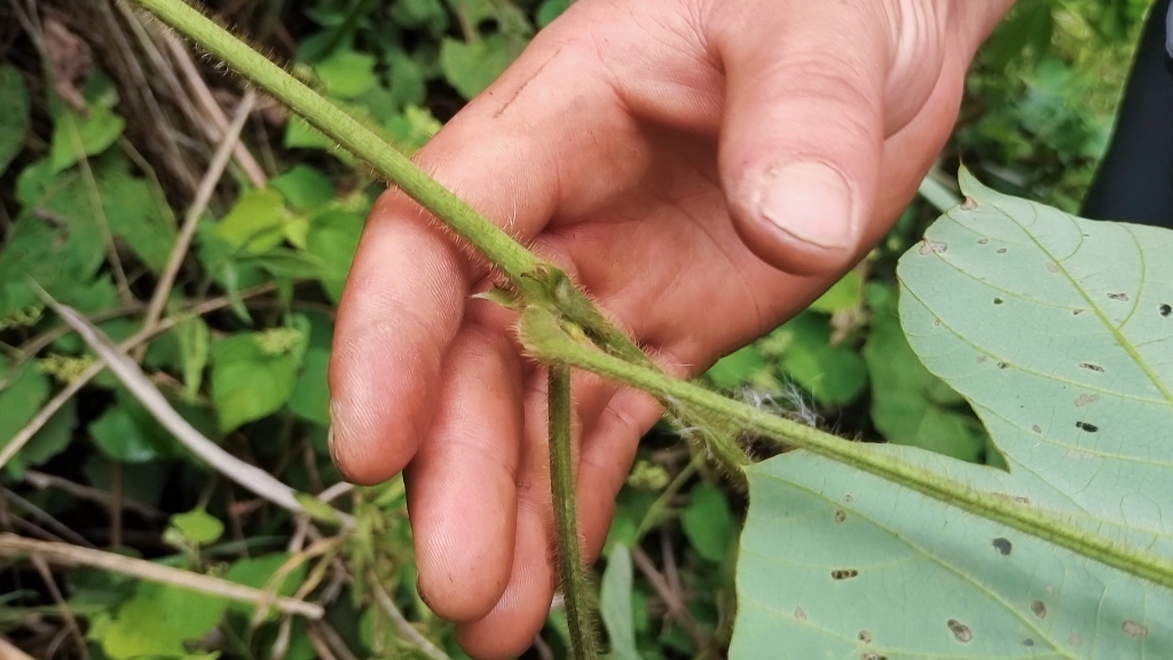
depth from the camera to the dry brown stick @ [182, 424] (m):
0.466
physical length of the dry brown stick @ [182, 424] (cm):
15.0
